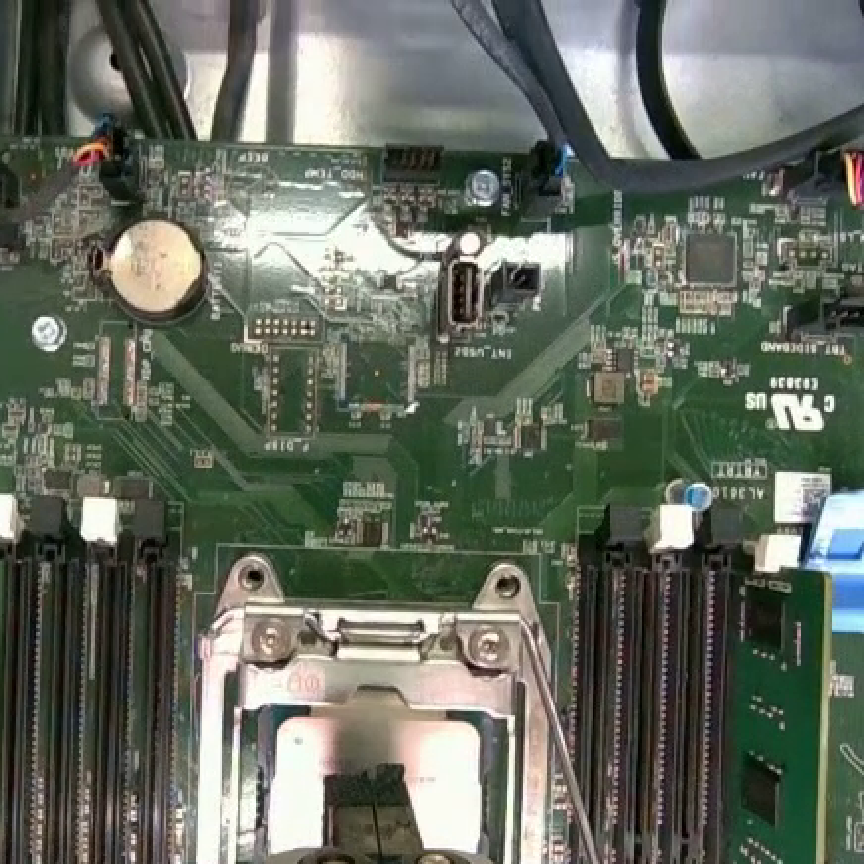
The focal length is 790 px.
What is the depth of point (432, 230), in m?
0.17
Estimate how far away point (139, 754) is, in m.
0.17
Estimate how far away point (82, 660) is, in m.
0.17
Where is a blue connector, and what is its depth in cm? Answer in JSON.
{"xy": [847, 549], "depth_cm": 17.1}
